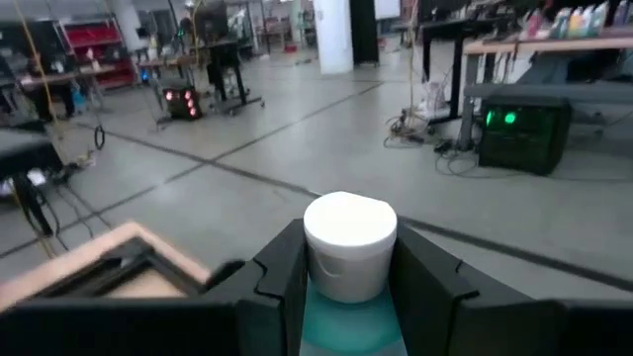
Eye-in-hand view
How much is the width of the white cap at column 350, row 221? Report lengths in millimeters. Approximately 26 mm.
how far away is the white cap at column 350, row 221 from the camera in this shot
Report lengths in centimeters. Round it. Estimated at 9 cm.
